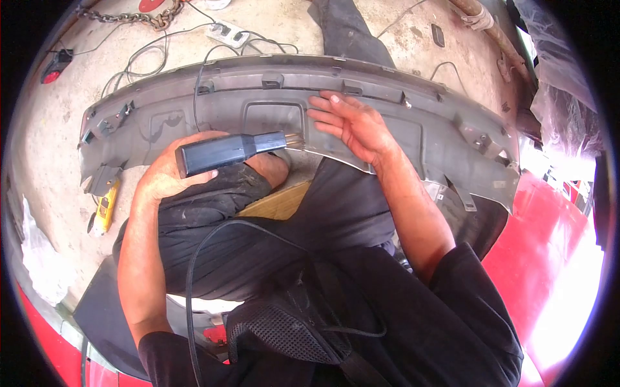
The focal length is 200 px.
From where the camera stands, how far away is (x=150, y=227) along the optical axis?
22.1 cm

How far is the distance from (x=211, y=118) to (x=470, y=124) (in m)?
0.530

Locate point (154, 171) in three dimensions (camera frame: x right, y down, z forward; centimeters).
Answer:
(-21.4, -4.2, 21.2)

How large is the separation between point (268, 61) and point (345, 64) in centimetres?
12.8

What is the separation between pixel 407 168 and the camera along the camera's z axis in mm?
281

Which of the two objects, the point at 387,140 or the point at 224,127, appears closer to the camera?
the point at 387,140

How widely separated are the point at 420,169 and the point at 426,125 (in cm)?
9.5

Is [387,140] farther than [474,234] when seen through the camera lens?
No

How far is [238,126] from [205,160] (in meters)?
0.160

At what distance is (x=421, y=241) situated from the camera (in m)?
0.280

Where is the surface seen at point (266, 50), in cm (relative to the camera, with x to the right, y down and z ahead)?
(-11.0, -40.8, 40.8)

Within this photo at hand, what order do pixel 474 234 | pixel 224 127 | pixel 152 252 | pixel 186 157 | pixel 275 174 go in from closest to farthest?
pixel 186 157 < pixel 152 252 < pixel 224 127 < pixel 275 174 < pixel 474 234

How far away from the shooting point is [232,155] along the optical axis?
0.777ft

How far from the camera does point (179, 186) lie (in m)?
0.237

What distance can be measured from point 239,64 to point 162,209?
1.027 ft

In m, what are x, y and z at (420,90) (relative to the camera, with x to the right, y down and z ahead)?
(0.212, -0.208, 0.282)

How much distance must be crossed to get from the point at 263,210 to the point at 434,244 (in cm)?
39.6

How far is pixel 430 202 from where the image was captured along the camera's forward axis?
0.914ft

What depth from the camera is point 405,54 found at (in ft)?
1.670

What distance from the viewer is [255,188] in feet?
1.514

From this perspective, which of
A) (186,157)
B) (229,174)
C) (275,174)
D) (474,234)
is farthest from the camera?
(474,234)

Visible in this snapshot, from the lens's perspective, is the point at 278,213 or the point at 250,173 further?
the point at 278,213

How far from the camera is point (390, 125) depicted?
34.5cm
